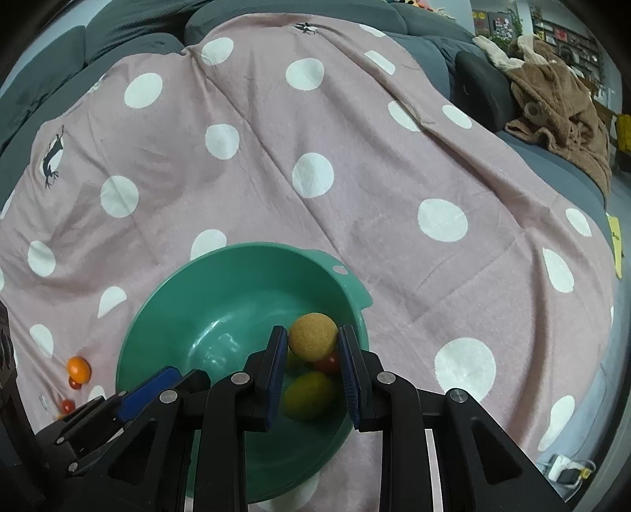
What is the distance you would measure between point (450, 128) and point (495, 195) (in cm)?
16.0

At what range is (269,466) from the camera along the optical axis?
0.452 feet

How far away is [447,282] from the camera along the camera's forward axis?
23.5 cm

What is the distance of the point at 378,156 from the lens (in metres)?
0.308

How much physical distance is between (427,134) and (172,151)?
393 millimetres

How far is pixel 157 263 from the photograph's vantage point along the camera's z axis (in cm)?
33.9

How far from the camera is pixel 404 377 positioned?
197mm

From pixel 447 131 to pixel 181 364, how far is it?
464 millimetres

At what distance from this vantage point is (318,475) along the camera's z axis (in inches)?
5.43

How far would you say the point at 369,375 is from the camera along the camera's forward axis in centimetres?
8.3

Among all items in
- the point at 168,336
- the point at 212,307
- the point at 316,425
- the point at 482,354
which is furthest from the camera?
the point at 212,307

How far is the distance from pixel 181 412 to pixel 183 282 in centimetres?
17.5

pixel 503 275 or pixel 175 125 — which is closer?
pixel 503 275

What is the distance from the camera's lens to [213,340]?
0.760 ft

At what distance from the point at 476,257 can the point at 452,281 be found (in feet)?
0.151

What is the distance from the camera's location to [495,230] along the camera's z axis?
0.794ft

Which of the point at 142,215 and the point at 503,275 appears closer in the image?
the point at 503,275

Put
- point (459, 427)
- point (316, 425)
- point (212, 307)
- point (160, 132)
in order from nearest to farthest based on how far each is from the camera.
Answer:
1. point (459, 427)
2. point (316, 425)
3. point (212, 307)
4. point (160, 132)

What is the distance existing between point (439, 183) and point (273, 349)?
1.018ft

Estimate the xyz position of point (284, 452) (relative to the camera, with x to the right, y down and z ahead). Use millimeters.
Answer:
(-23, 140, 147)

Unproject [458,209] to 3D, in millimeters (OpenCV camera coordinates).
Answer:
(190, -80, 273)

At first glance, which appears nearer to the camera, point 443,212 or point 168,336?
point 168,336

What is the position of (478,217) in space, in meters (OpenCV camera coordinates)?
(0.213, -0.068, 0.258)
